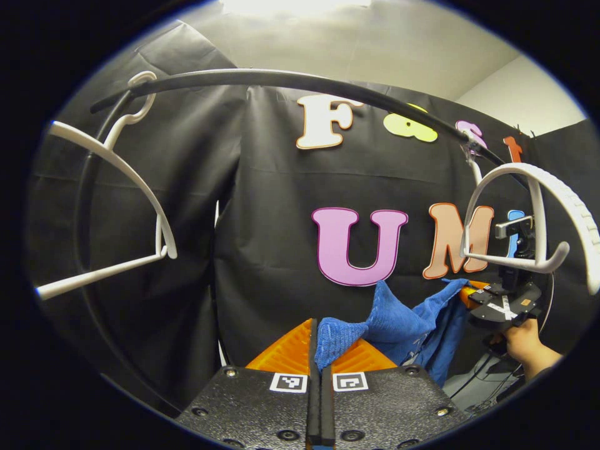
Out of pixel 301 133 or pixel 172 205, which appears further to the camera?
pixel 301 133

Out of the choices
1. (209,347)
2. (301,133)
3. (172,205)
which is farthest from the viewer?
(301,133)

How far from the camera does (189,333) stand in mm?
453

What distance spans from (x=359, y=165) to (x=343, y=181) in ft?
0.286

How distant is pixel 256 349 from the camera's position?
1.875ft

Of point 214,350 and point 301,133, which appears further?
point 301,133

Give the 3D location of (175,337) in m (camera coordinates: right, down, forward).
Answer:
(-0.362, 0.353, 0.391)

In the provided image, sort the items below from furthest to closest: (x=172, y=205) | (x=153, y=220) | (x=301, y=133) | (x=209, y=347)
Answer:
(x=301, y=133)
(x=209, y=347)
(x=172, y=205)
(x=153, y=220)

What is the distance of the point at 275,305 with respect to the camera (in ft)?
1.951

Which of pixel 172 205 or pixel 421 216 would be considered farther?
pixel 421 216

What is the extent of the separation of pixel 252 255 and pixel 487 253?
878 millimetres

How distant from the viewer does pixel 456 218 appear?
53.8cm

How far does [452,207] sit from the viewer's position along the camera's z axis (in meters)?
0.544

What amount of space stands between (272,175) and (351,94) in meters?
0.558

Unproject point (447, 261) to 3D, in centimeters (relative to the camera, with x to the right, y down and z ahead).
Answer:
(50.8, 14.5, 54.3)

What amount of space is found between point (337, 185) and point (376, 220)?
182 mm

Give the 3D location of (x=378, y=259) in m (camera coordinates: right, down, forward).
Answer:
(0.248, 0.124, 0.592)

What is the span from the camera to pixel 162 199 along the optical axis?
1.282 feet

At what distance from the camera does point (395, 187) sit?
0.600 m

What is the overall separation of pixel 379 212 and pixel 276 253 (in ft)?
1.181

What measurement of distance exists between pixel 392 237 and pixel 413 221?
0.098 metres

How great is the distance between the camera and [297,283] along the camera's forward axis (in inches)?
23.83

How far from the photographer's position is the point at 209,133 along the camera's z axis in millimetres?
523
